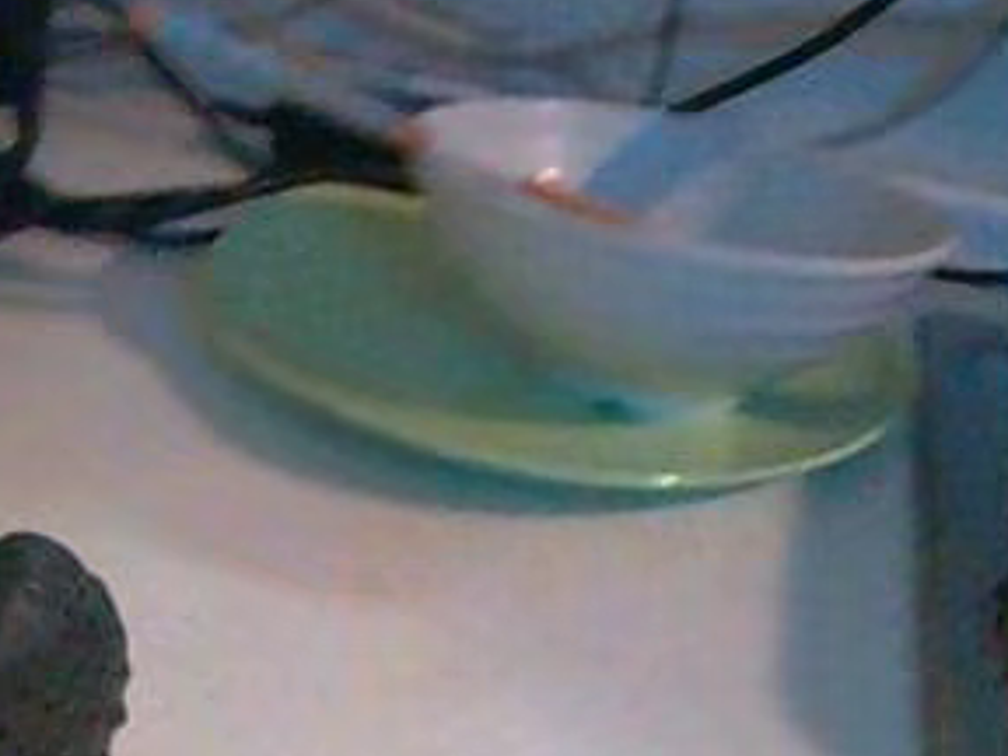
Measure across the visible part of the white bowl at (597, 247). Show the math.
Real size ≈ 12.6 cm
Edge pixels: (428, 203), (885, 324)
Size in the image = sqrt((885 - 428)^2 + (324 - 203)^2) = 473 px
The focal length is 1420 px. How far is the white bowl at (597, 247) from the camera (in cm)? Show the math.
Depth = focal length * real size / size in the image = 1420 * 12.6 / 473 = 37.8 cm
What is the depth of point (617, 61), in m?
0.591
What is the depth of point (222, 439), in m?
0.372
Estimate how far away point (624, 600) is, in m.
0.330
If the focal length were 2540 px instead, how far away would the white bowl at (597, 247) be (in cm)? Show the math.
Depth = focal length * real size / size in the image = 2540 * 12.6 / 473 = 67.7 cm
